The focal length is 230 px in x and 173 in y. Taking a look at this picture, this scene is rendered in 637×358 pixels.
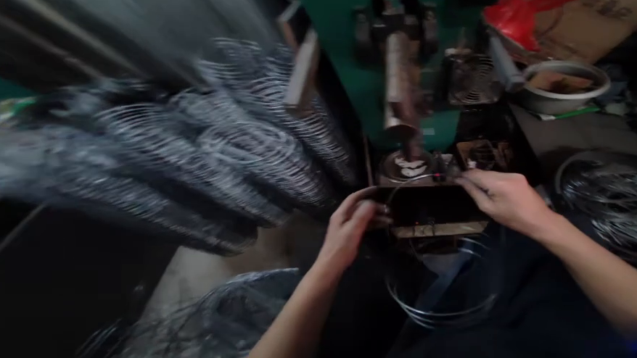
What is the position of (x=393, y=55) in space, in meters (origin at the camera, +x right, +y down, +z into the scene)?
(0.106, -0.263, 0.333)

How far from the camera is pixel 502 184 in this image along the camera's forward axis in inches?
7.77

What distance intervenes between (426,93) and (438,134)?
11.38 inches

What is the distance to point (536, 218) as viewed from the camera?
184 mm

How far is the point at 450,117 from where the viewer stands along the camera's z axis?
68.1 cm

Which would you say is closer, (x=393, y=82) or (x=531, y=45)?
(x=393, y=82)

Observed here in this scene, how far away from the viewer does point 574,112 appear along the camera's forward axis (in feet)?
1.665

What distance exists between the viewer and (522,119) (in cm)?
60.2

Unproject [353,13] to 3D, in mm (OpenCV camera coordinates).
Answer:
(54, -417, 414)

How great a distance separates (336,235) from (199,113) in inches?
24.99

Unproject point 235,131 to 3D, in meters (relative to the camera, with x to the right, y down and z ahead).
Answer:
(-0.194, -0.166, 0.731)

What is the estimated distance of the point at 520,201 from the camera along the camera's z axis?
0.621 feet

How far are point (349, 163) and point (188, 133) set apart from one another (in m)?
0.438

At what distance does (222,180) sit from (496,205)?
0.816m

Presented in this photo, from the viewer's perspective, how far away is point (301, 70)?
0.463 meters

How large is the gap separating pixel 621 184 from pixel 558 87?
18.77 inches

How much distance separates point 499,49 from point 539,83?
1.734 ft

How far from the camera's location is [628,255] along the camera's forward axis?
1.040 feet

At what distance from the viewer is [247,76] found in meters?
0.780
